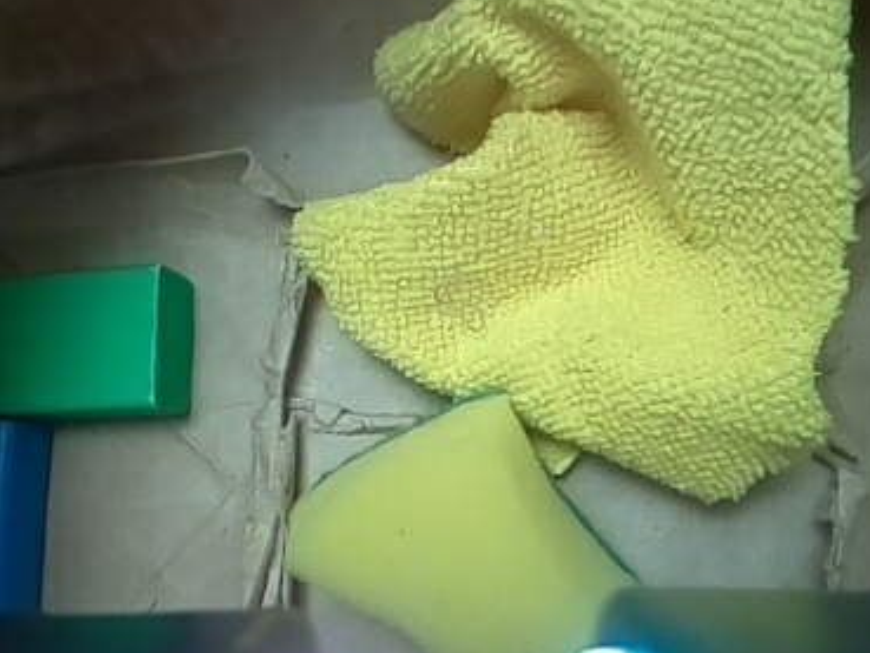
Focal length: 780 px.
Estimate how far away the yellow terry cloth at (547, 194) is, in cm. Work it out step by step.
Actual span ≈ 8.2 cm
Edges: (361, 194), (852, 194)
Span in pixels = 852 - 361 = 491 px
Depth = focal length * actual span / span in pixels = 780 * 8.2 / 491 = 13.0 cm
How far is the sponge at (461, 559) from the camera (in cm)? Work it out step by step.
Actual span ≈ 3.7 cm
Edges: (410, 634), (534, 456)
Span in pixels = sqrt((534 - 410)^2 + (634 - 456)^2) = 217 px
Depth = focal length * actual span / span in pixels = 780 * 3.7 / 217 = 13.3 cm
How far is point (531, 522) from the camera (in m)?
0.131
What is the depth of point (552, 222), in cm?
13.8
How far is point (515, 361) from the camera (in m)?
0.138
